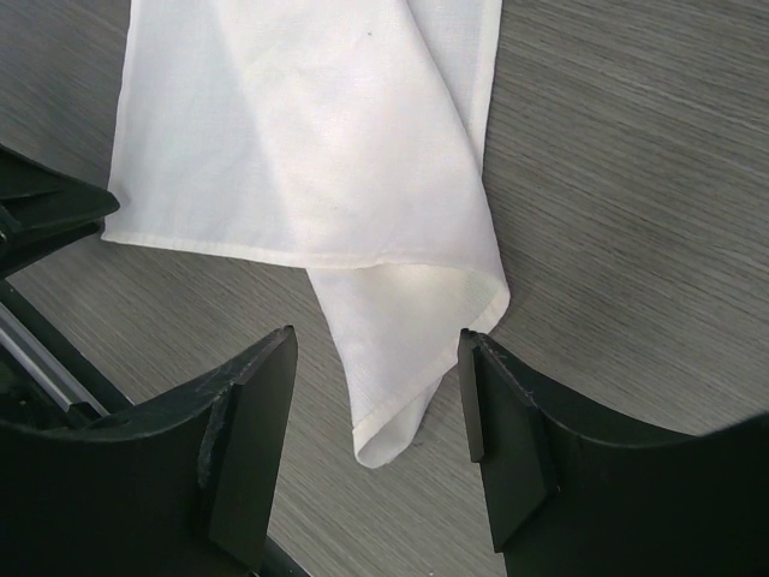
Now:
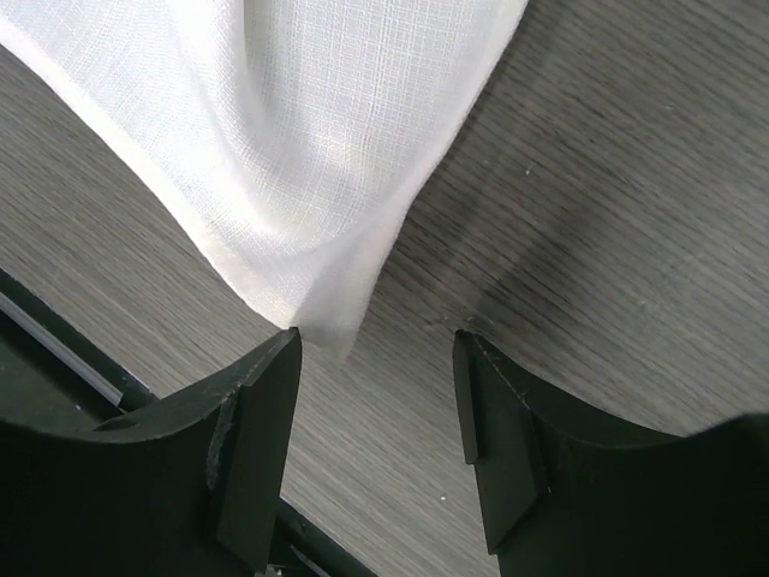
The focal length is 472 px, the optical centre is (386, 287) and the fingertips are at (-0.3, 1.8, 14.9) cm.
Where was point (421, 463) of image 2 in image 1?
[414, 545]
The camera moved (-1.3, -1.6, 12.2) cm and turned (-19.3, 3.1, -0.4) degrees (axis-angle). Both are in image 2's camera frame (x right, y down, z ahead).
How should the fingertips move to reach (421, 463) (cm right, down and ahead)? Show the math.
Match in image 1: (414, 545)
Lens distortion: small
Corrected for the turn = (414, 545) rotated by (19.3, -3.1, 0.4) degrees = (385, 365)
Disparity in y = 365 - 463 = -98 px
Pixels from centre = 365 - 287 = 78 px
Depth = (focal length × move down - pixels from centre × move ahead) / disparity = (472 × (-1.6) - 78 × 12.2) / (-98) = (-755.2 - 951.6) / (-98) = -1706.8 / (-98) = 17.4 cm
Right of the camera = (x - centre x) × depth / focal length = (421 - 386) × 17.4 / 472 = 1.3 cm
Down from the camera = (y - centre y) × depth / focal length = (463 - 287) × 17.4 / 472 = 6.5 cm
From the fingertips = (right, down, depth) - fingertips = (1.3, 6.5, 17.4) - (-0.3, 1.8, 14.9) = (1.6, 4.7, 2.5) cm
Between the fingers? no
